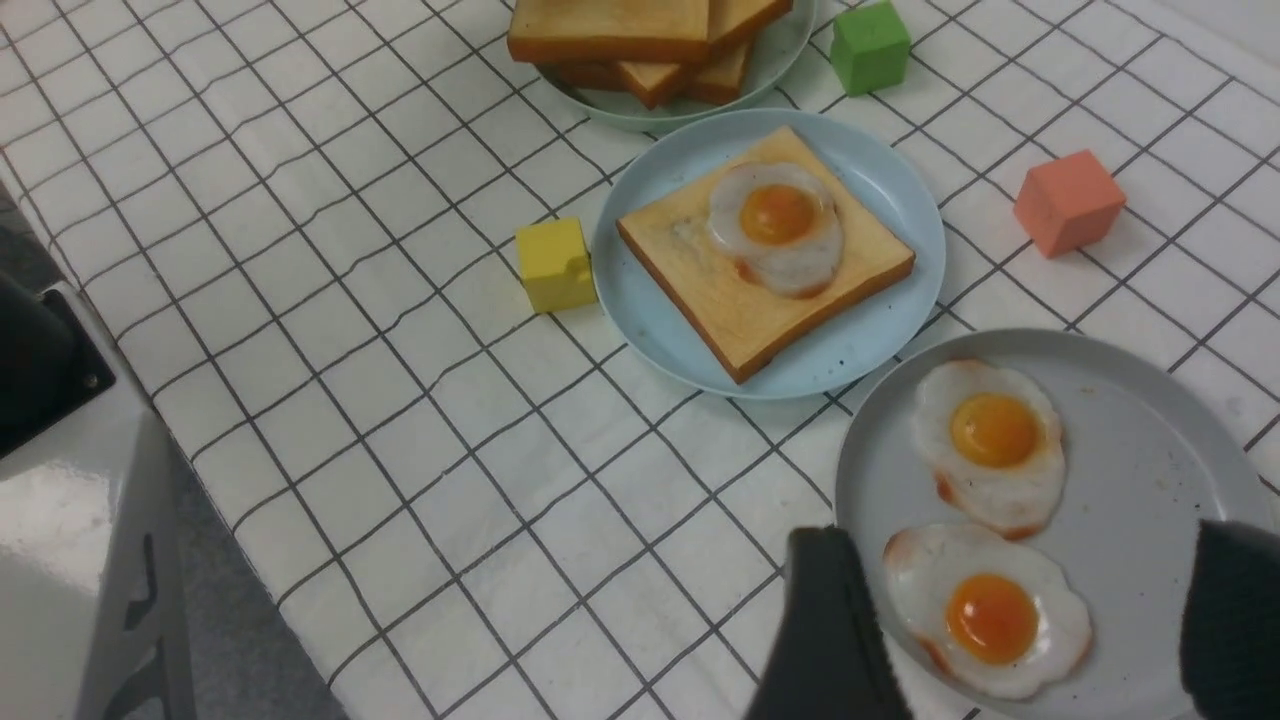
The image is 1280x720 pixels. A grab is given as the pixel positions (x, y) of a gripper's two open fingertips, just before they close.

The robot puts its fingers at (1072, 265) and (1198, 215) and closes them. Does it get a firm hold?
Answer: No

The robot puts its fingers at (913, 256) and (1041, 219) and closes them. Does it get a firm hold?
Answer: No

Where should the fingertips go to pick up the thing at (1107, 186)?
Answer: [[994, 238], [1129, 193]]

